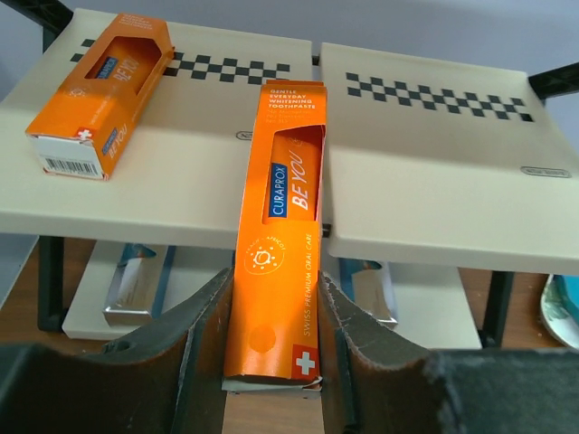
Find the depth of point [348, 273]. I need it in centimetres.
About 40.3 centimeters
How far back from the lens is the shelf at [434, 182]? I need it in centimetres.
About 26.2 centimeters
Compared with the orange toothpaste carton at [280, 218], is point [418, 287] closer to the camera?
Nope
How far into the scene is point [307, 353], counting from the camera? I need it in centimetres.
About 12.0 centimeters
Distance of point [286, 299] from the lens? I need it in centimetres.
About 12.7 centimeters
